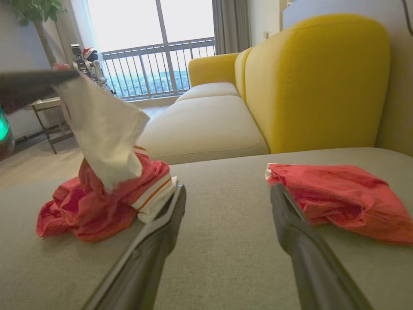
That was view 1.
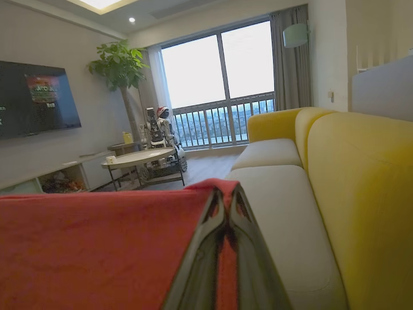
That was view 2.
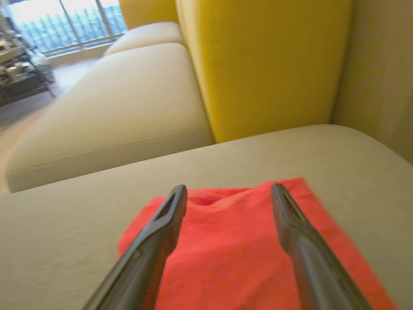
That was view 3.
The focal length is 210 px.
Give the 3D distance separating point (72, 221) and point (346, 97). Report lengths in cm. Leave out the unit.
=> 57.0
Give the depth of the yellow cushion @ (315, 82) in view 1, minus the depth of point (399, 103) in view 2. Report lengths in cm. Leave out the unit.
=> -25.1
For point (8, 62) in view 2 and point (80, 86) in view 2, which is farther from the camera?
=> point (80, 86) in view 2
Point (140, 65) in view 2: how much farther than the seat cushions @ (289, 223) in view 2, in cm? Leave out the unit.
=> 272.0
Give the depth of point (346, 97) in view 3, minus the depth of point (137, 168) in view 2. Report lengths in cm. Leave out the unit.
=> -250.4
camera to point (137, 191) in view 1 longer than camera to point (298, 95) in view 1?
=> no
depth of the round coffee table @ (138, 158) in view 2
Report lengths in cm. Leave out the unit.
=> 225.6
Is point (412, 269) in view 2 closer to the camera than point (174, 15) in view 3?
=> yes
